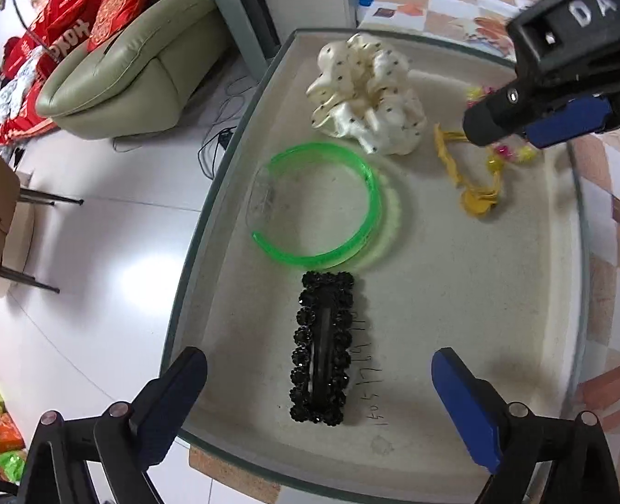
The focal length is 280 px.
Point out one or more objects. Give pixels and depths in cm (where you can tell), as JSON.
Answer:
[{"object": "yellow hair tie", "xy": [473, 176]}, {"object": "black beaded hair clip", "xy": [323, 349], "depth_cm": 13.5}, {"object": "tray", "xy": [477, 300], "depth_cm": 13.5}, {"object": "cream dotted scrunchie", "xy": [366, 95], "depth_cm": 15.4}, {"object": "green bangle", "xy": [323, 206]}]

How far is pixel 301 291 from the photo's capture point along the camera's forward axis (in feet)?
0.503

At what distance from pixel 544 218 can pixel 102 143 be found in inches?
67.66

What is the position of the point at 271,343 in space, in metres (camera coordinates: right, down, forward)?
(-0.021, 0.050, 0.149)

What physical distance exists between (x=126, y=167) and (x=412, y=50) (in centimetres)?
125.4

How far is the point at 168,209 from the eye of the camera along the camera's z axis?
2.961 ft

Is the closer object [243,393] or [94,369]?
[243,393]

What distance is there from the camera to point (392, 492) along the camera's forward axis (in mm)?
97

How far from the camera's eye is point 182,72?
2.286ft

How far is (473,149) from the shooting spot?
0.520ft

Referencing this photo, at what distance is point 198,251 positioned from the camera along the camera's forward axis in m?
0.142

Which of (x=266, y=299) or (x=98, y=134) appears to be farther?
(x=98, y=134)

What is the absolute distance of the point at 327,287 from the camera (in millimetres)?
148

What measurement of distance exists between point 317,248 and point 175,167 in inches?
38.94

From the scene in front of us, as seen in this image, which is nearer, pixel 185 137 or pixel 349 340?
pixel 349 340

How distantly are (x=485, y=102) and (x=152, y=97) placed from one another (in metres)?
0.901

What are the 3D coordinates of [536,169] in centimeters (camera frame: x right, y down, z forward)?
(15.9, -6.2, 14.8)

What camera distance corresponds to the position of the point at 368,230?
14.3 cm
